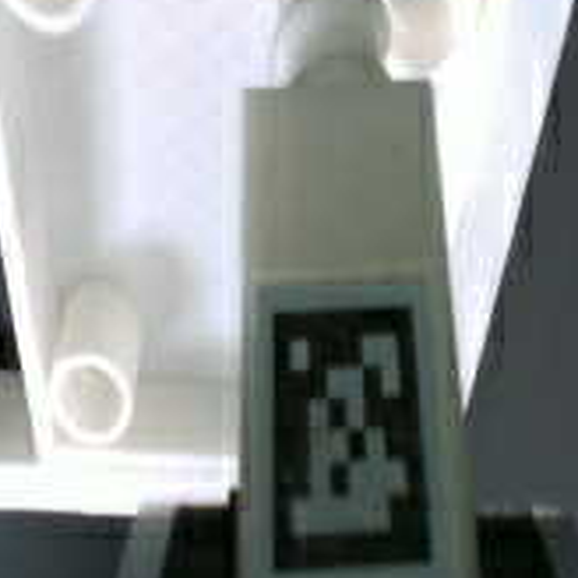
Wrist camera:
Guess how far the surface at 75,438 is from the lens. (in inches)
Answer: 9.8 in.
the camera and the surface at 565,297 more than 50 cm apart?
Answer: No.
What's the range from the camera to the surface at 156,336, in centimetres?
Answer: 25.7 cm.
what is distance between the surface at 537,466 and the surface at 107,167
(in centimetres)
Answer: 24.4 cm.
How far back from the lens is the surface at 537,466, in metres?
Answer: 0.311 m.
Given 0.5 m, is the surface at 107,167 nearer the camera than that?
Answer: Yes.
